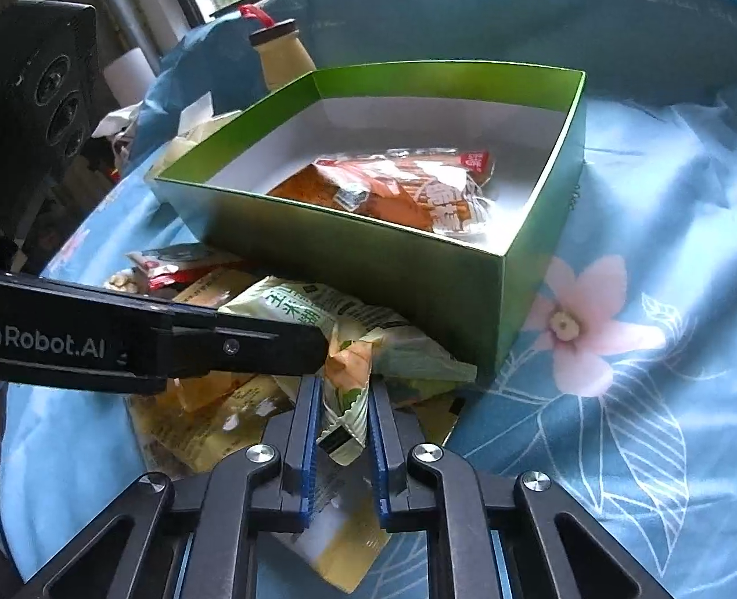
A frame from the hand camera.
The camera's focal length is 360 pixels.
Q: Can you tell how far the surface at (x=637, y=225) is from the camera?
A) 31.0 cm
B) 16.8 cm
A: B
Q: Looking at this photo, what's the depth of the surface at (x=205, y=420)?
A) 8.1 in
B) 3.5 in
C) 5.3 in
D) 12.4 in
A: C
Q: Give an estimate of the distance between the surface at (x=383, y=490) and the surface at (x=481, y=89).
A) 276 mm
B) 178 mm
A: A
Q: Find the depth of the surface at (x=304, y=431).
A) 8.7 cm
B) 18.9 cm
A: A
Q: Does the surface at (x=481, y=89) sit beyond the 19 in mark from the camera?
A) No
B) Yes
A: A
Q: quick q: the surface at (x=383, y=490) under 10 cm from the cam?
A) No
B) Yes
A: B
